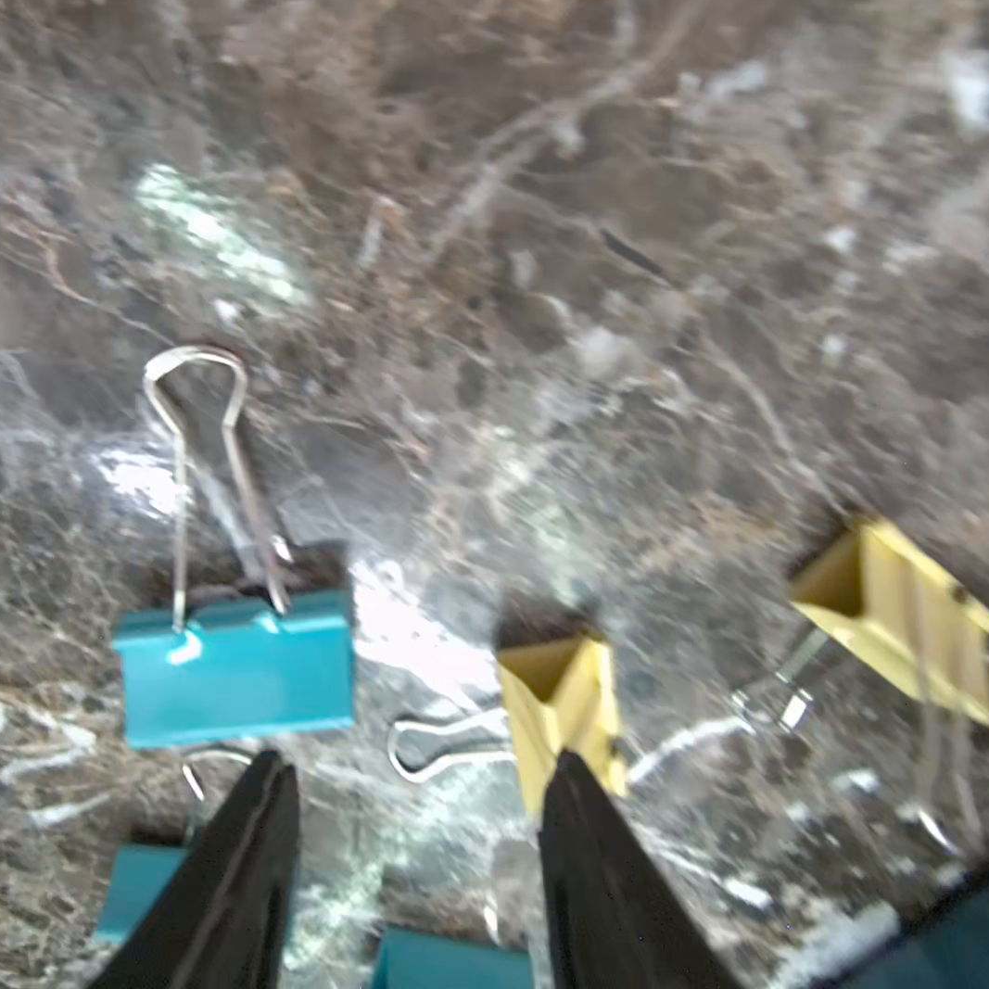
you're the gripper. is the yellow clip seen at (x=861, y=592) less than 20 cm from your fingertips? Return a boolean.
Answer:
True
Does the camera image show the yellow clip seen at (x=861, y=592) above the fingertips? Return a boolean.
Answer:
True.
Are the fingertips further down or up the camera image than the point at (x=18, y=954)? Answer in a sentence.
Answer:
The fingertips are further up in the camera image.
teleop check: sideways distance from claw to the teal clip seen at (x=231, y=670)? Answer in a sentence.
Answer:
Centering the tool tip on the teal clip seen at (x=231, y=670) calls for a sideways translation of 4.1 cm to the left.
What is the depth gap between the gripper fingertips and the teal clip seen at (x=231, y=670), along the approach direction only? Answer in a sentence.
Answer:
Ignoring sideways offset, the teal clip seen at (x=231, y=670) is ahead of the fingertips along the tool axis by 3.8 cm.
